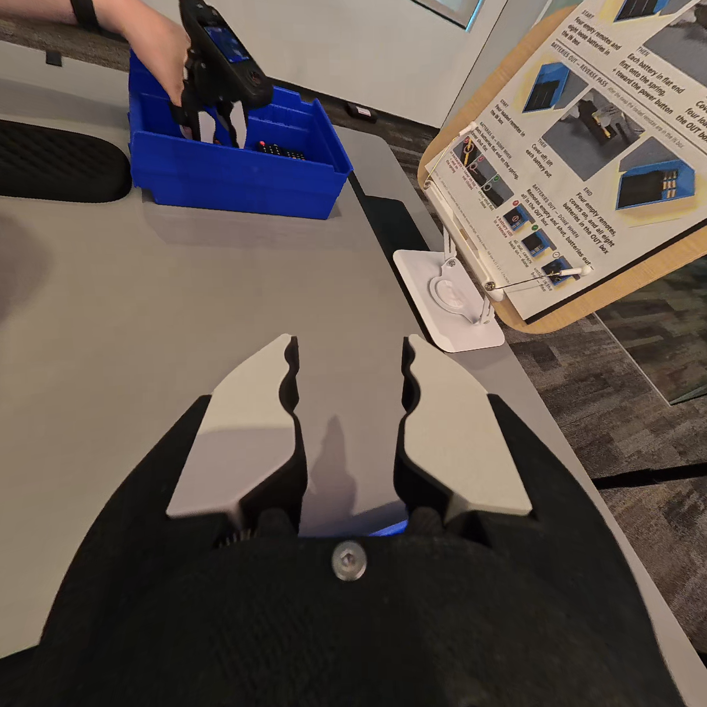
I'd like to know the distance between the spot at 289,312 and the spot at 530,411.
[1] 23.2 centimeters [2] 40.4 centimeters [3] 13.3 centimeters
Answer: [2]
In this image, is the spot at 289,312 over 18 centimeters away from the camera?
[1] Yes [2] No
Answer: [1]
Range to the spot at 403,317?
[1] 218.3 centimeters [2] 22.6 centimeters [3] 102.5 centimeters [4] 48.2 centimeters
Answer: [4]
